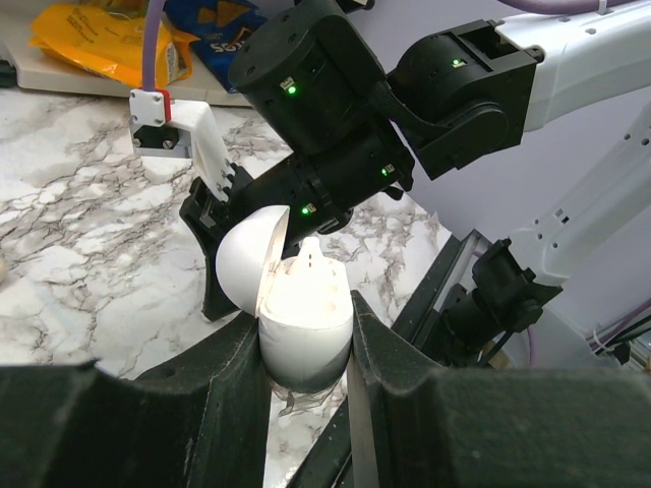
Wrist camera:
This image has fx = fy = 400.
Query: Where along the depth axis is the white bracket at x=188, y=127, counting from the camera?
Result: about 24.1 cm
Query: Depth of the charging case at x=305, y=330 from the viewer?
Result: about 9.0 cm
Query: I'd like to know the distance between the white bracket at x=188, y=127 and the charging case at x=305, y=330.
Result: about 19.4 cm
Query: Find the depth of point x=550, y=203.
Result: about 69.8 cm
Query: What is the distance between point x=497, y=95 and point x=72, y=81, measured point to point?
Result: about 46.3 cm
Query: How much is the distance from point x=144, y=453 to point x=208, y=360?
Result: about 3.6 cm
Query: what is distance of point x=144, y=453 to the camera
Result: about 4.6 cm
